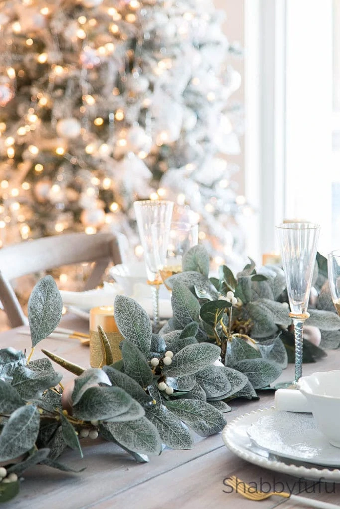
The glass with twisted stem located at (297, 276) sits 1.6 metres from the camera.
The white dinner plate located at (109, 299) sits 2.2 metres from the camera.
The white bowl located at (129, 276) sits 2.1 metres from the camera.
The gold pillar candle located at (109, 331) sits 1.7 metres from the camera.
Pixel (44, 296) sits 1.5 metres from the camera.
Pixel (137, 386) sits 1.5 metres from the camera.
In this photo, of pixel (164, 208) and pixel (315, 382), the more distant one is pixel (164, 208).
